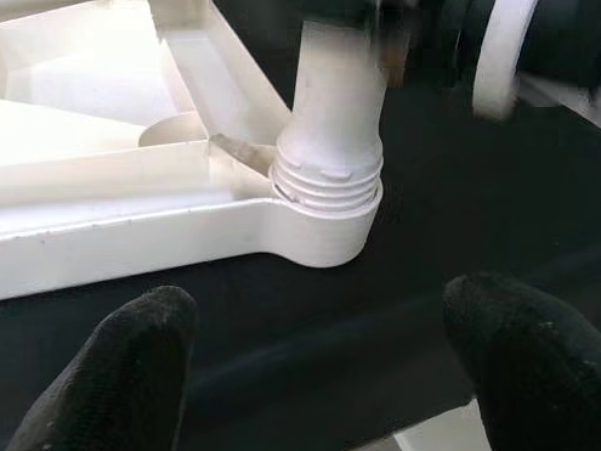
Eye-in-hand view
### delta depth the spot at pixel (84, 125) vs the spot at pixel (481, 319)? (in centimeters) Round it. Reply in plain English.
From the viewpoint, the spot at pixel (84, 125) is farther than the spot at pixel (481, 319) by approximately 17 centimetres.

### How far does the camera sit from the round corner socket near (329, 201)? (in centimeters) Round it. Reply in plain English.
Relative to the camera, the round corner socket near (329, 201) sits at a depth of 22 centimetres.

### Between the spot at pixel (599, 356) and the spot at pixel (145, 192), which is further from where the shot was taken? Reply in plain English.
Out of the spot at pixel (145, 192) and the spot at pixel (599, 356), the one further from the camera is the spot at pixel (145, 192).

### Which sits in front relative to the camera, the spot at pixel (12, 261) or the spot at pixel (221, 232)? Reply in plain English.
In this photo, of the spot at pixel (12, 261) and the spot at pixel (221, 232), the one closer to the camera is the spot at pixel (12, 261).

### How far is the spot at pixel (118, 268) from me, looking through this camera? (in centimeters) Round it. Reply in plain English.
Looking through the camera, the spot at pixel (118, 268) is about 22 centimetres away.

